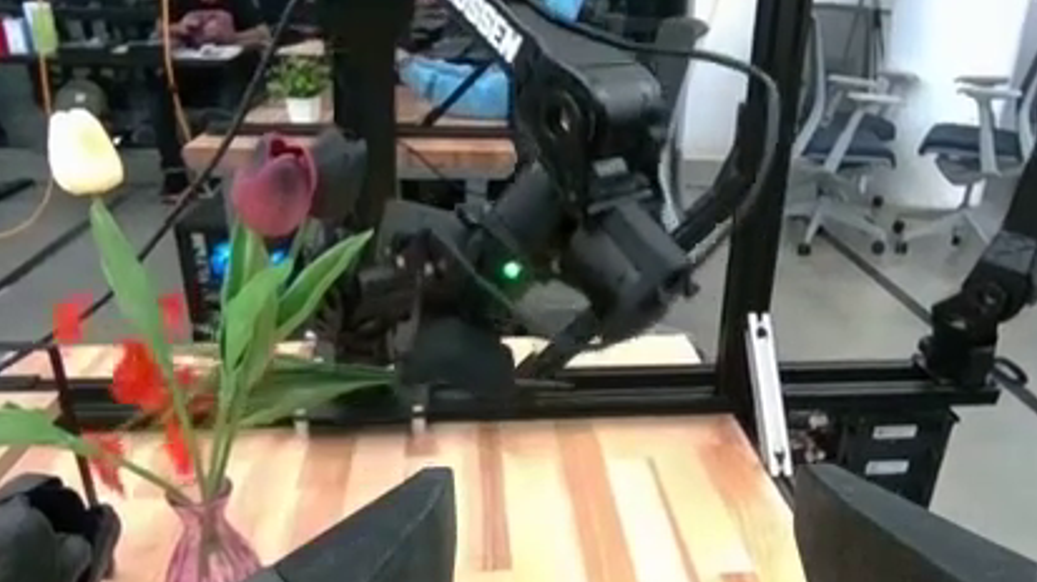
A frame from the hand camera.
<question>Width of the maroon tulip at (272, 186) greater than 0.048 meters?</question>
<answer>no</answer>
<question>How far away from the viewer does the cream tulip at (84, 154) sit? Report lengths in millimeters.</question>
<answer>439</answer>
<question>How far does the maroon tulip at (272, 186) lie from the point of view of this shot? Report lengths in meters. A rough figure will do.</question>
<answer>0.38</answer>
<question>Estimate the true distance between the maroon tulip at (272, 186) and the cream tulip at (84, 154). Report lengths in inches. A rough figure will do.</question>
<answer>6</answer>
